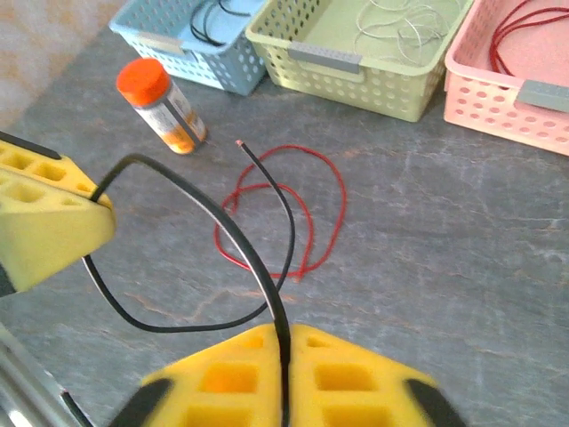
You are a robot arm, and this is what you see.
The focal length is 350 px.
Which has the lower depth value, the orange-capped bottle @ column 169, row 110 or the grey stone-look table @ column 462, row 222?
the grey stone-look table
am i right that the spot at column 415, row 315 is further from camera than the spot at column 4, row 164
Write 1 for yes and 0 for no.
1
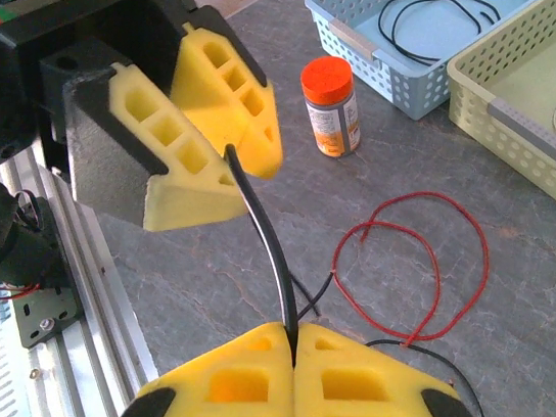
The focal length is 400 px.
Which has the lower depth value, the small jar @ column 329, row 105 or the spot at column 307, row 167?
the small jar @ column 329, row 105
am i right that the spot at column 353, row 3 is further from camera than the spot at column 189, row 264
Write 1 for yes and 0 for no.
1
